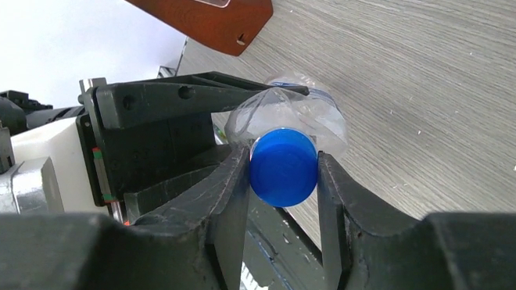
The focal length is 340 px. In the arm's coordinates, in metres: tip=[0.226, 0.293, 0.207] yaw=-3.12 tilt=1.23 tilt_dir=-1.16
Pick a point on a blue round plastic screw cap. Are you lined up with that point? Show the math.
Blue round plastic screw cap: at (284, 166)
Spot straight below the gripper: (458, 168)
Offset right in the picture ≈ 0.010 m, after correcting for the viewing angle (in raw pixels, the point is left of the landing spot)
Offset up in the picture ≈ -0.004 m
Picture right, in the arm's axes = (cos(yaw), sin(yaw)) = (cos(-3.12), sin(-3.12)) = (-1.000, -0.022)
Picture up, in the arm's axes = (-sin(yaw), cos(yaw)) = (0.022, -1.000)
Move = offset right · picture right + offset up · picture up = 0.010 · (-1.000, -0.022) + (-0.004) · (0.022, -1.000) = (-0.010, 0.004) m
New position = tip + move = (0.226, 0.293) + (-0.010, 0.004) = (0.216, 0.297) m
Length of the move = √((-0.010)² + 0.004²) = 0.011 m
Lined up (within 0.02 m)? 0.011 < 0.02, so yes
